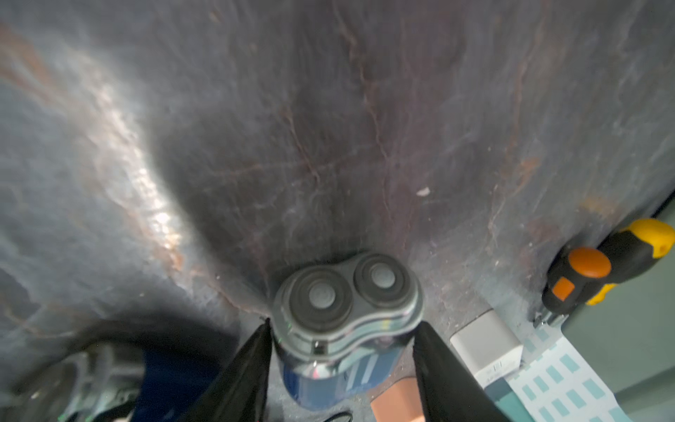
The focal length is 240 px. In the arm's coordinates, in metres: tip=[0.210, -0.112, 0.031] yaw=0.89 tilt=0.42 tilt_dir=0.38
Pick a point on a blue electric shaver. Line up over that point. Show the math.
Blue electric shaver: pixel (347, 293)
Spot straight below the gripper: (340, 338)
Error right in the picture ≈ 0.002 m
Error up in the picture ≈ 0.029 m
Picture right, in the arm's axes = (cos(yaw), sin(yaw)) = (cos(0.89), sin(0.89)) = (0.629, 0.777)
Picture up, in the arm's axes = (-sin(yaw), cos(yaw)) = (-0.777, 0.629)
Move = error right × picture right + error up × picture up = 0.002 × (0.629, 0.777) + 0.029 × (-0.777, 0.629) = (-0.021, 0.020) m
New position = tip + move = (0.210, -0.112) + (-0.021, 0.020) = (0.189, -0.092) m
Length of the move = √((-0.021)² + 0.020²) = 0.029 m
Lined up before the move (within 0.02 m)? 0.029 ≥ 0.02, so no
